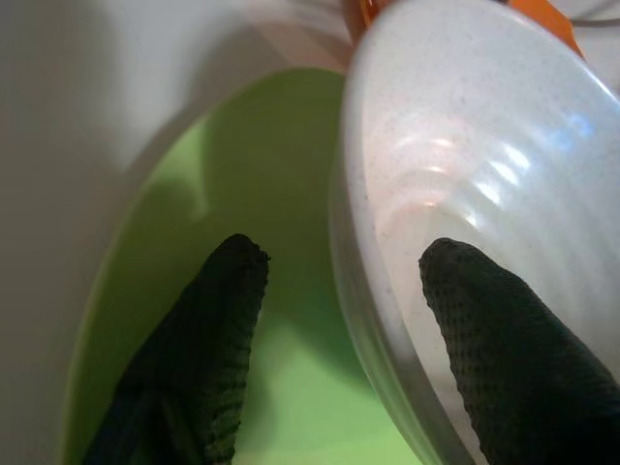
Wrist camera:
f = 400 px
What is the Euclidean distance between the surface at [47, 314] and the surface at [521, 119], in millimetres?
170 mm
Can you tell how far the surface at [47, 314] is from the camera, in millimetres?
88 mm
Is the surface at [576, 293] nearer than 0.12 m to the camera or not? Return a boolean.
false
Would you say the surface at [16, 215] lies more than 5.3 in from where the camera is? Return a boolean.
false
